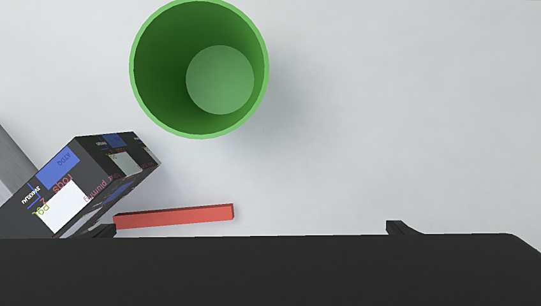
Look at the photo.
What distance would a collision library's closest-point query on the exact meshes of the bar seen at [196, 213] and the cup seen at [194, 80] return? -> 7.0 cm
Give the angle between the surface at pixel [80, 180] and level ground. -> 0°
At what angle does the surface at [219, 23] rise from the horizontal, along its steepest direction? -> 81°
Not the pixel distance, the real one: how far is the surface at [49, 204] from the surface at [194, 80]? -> 14.9 cm
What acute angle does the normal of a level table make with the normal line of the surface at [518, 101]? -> 0°
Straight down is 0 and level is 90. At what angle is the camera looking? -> 5°
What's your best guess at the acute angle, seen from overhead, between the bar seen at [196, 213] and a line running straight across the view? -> 5°
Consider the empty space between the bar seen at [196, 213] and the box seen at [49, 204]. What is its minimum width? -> 0.6 cm
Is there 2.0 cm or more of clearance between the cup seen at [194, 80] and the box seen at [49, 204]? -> yes
